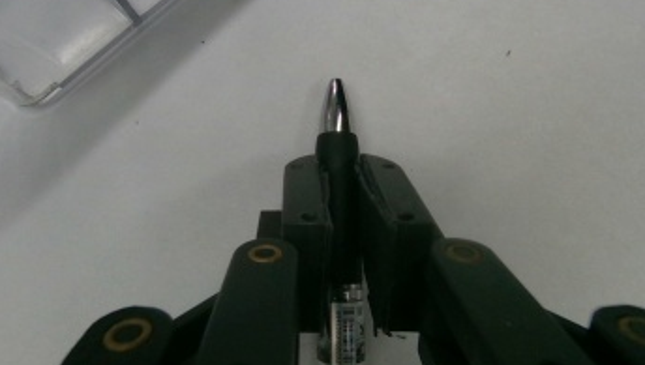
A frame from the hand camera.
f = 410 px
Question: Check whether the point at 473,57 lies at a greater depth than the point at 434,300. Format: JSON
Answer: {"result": true}

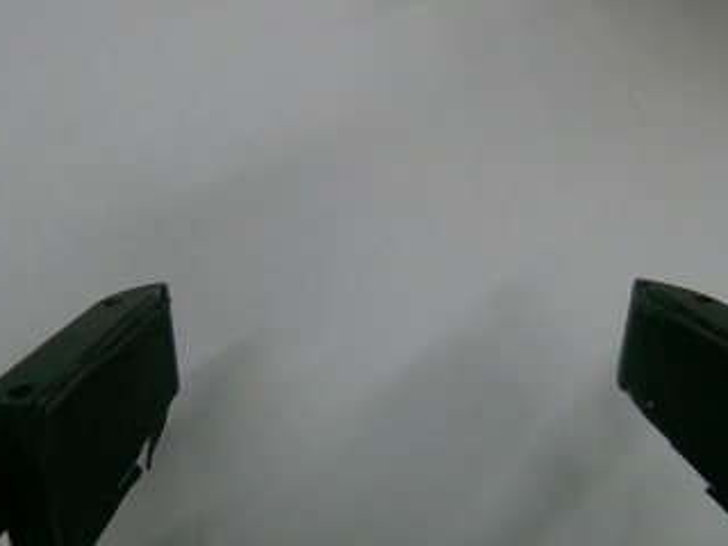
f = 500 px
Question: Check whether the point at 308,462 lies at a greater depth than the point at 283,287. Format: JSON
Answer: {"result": false}

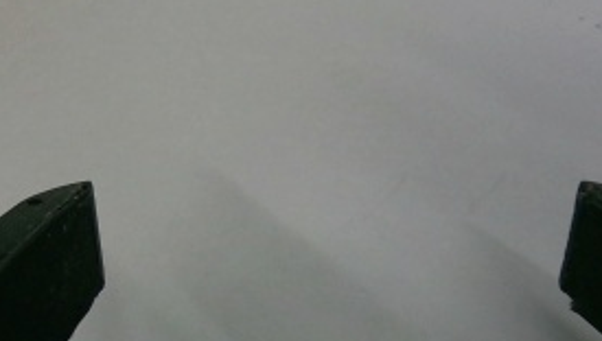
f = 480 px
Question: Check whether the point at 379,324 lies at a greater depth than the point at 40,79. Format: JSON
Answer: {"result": false}

